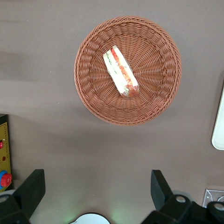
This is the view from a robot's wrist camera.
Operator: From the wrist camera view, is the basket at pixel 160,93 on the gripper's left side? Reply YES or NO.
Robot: NO.
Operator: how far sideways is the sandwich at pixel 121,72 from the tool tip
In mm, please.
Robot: Right: 34 mm.
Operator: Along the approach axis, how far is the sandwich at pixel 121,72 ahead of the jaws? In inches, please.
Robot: 11.8 in.
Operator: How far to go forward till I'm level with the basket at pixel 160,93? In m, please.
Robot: 0.382 m.
